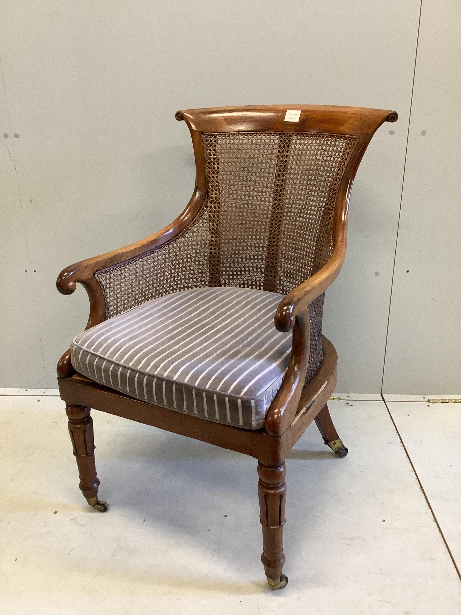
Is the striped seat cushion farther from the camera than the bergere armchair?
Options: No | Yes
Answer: No
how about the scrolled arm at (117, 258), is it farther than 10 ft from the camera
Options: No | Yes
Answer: No
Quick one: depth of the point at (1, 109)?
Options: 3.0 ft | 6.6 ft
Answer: 6.6 ft
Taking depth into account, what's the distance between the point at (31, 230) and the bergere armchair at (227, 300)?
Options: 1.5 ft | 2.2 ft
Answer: 2.2 ft
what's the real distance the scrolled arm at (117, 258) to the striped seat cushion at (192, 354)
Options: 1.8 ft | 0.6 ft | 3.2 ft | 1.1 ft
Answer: 1.1 ft
